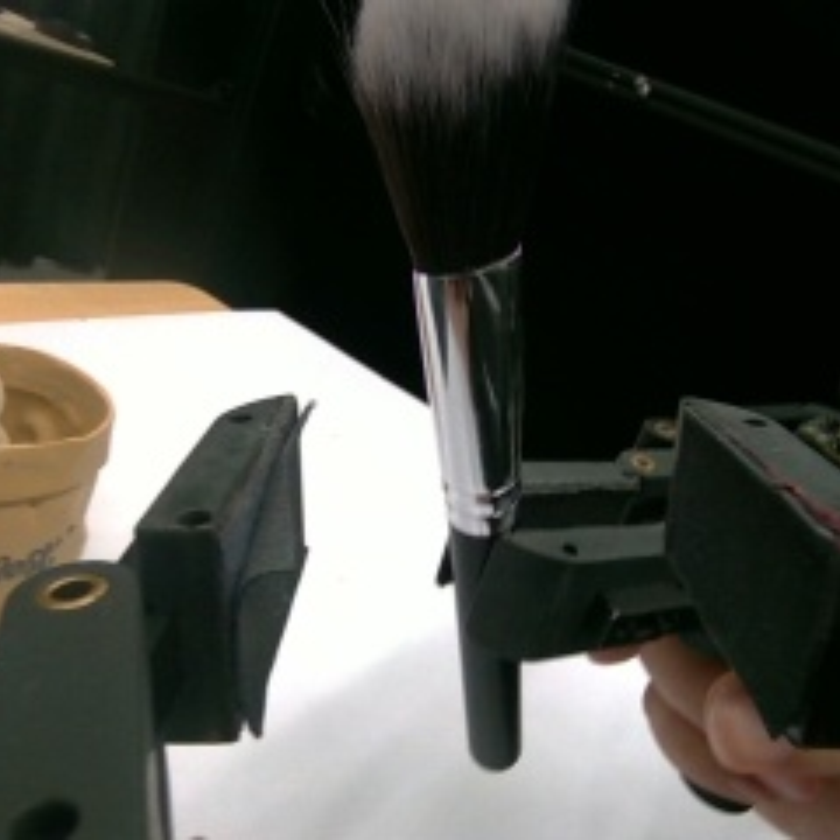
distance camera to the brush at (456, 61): 0.08m
